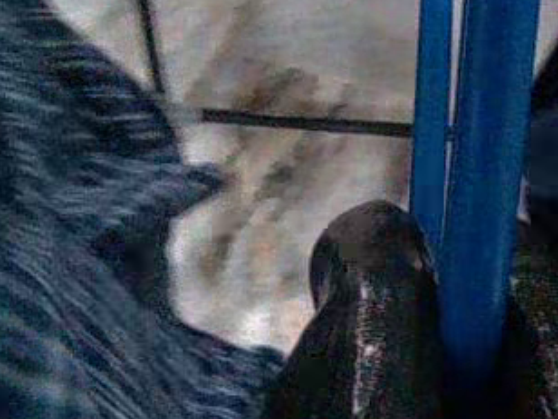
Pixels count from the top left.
Relative to the camera, the spot at pixel <528, 340> sits at a depth of 0.063 metres.
Relative to the camera, the spot at pixel <406, 247> sits at a depth of 0.073 metres.
Relative to the camera, the spot at pixel <211, 305> sits at a depth of 0.845 metres.
Relative to the camera, the spot at pixel <281, 164> sits at a depth of 0.899 metres.
